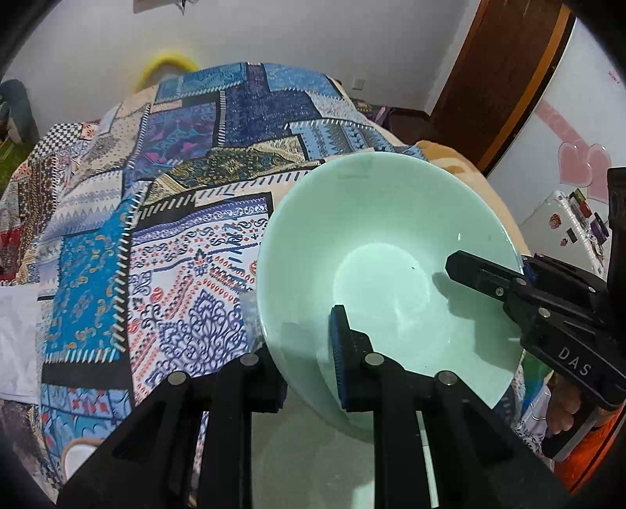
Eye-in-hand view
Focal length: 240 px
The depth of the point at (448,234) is 0.122 m.
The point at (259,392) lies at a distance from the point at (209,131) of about 0.481 m.
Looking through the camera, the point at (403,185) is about 0.116 m away.
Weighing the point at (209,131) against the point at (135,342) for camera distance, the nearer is the point at (135,342).
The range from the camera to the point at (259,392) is 0.064 m.
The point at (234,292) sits 0.190 m from the camera.
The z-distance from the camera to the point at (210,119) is 0.421 m.
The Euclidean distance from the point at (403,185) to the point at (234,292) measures 0.150 m.
